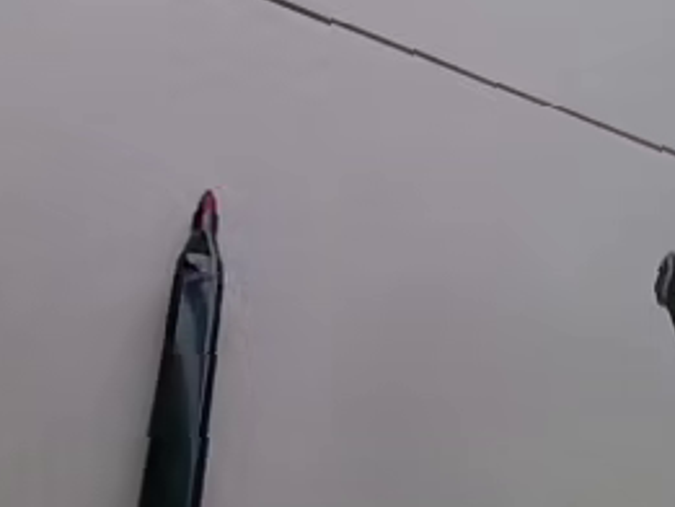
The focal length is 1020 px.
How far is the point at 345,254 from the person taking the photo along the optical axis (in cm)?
17.9

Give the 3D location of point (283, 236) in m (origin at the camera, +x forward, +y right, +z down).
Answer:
(0.178, -0.010, -0.003)

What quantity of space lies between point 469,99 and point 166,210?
7.1 centimetres

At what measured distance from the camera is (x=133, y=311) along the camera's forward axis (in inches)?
6.35

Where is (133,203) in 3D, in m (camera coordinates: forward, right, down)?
(0.175, -0.035, -0.009)

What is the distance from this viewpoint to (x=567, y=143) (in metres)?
0.211

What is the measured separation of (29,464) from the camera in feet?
0.464

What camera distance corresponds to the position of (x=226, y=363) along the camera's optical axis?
0.524ft

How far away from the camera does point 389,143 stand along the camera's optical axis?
20.0 centimetres

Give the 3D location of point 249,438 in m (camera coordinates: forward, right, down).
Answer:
(0.153, -0.013, 0.027)

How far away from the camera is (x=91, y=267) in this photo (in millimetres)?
164

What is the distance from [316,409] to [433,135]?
0.226 feet

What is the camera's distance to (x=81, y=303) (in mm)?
160

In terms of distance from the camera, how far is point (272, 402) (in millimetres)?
157

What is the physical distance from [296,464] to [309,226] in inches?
1.82

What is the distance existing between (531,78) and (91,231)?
0.332 feet

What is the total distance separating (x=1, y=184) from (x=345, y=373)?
0.219 feet

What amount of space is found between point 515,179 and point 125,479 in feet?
0.318
